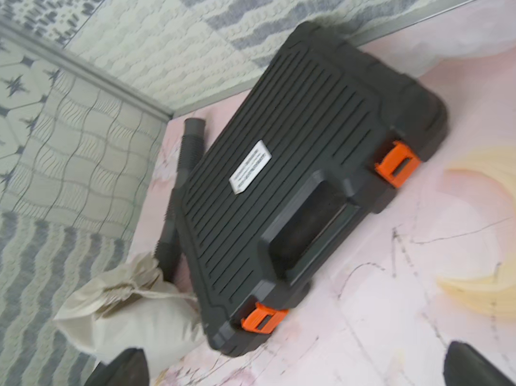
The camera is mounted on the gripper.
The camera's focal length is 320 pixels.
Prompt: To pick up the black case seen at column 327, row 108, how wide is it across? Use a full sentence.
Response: The width across the black case seen at column 327, row 108 works out to 0.349 m.

